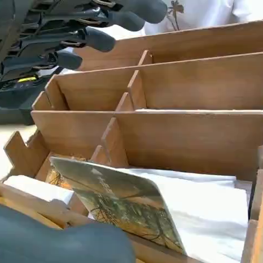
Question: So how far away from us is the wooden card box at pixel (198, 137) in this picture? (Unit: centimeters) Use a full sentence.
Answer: The wooden card box at pixel (198, 137) appears at a camera distance of 16.6 cm.

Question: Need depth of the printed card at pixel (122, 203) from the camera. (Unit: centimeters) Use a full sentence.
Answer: The distance from the camera to the printed card at pixel (122, 203) is 10.6 cm.

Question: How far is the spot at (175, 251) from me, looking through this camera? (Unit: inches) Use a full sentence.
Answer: Seen from the camera, the spot at (175, 251) lies at a depth of 4.5 in.

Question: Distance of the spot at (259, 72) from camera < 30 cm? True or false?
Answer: True

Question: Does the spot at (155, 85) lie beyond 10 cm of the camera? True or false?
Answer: True

